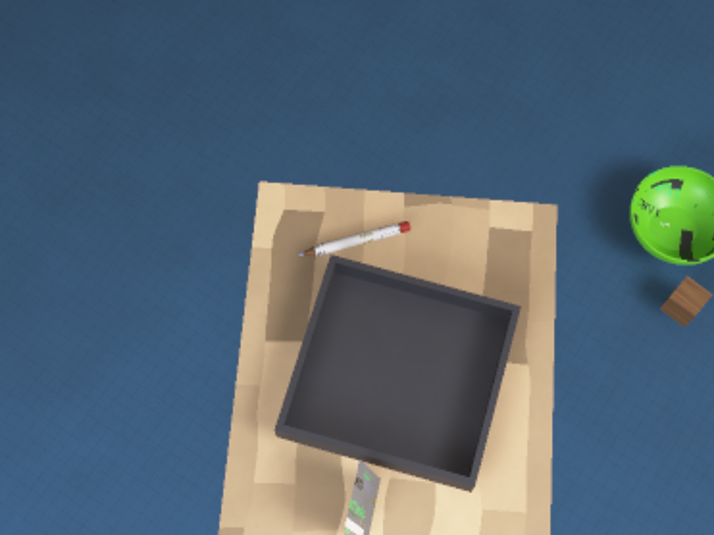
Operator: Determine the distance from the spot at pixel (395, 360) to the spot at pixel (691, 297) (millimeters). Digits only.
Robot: 239
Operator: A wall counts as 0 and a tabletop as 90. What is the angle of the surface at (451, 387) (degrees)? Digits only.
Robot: 90
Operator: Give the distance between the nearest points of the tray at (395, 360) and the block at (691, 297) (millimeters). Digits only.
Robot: 117
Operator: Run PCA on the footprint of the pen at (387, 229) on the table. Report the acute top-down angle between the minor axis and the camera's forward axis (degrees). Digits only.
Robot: 17
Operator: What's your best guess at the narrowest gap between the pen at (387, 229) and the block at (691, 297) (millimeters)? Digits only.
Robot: 212
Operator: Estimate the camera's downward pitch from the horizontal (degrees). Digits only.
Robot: 67
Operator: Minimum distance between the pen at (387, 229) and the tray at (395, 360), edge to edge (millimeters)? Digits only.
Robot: 10
